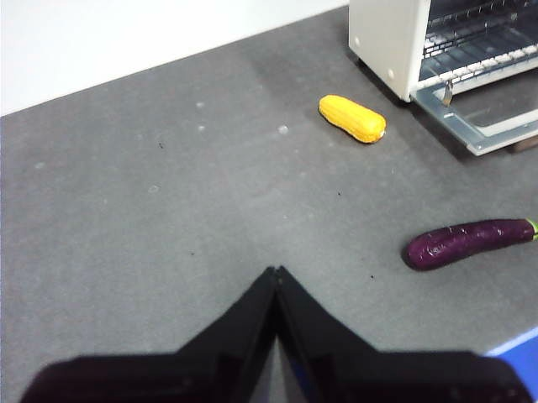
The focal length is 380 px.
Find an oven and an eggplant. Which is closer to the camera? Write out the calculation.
Oven: at (383, 37), depth: about 59.4 cm
Eggplant: at (466, 241), depth: about 42.1 cm
Compare the depths: 42.1 < 59.4
Closer: eggplant
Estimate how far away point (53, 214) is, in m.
0.583
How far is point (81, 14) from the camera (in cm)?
71.7
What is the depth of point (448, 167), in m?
0.537
